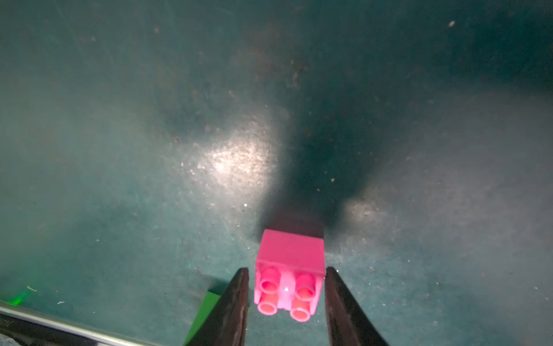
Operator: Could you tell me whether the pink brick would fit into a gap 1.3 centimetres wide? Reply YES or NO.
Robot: NO
